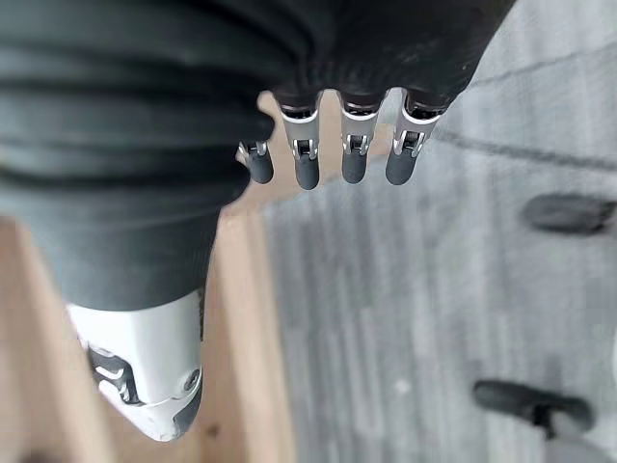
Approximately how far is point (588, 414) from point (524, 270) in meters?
0.264

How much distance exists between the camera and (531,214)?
52.2 centimetres

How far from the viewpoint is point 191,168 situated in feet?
0.165

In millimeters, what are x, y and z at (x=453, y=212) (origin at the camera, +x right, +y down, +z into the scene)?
(308, -65, 586)

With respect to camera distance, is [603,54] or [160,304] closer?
[160,304]

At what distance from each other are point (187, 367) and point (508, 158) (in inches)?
25.10

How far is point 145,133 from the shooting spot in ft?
0.138

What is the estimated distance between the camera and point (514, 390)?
56.6 centimetres

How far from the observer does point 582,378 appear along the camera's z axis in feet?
1.661

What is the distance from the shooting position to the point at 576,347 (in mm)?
505

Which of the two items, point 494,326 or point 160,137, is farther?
point 494,326

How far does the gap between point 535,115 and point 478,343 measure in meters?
0.421

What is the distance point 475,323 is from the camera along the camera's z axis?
590mm

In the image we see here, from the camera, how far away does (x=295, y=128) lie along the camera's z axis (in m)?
0.124

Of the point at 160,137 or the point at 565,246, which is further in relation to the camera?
the point at 565,246

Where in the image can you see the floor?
(423, 289)

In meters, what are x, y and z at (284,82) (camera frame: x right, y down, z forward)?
(-0.002, -0.033, 0.061)

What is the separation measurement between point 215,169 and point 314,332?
788mm
